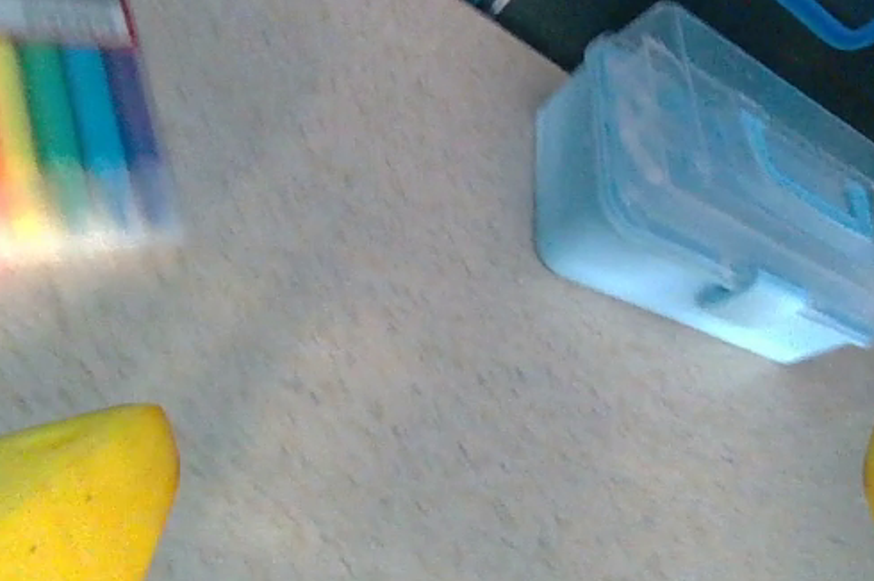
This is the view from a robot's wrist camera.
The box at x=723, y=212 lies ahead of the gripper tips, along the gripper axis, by 11 inches.
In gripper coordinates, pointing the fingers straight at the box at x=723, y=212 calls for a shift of 4 inches right and 4 inches down.
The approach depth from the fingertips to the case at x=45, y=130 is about 7 inches.
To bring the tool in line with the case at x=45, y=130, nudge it left.
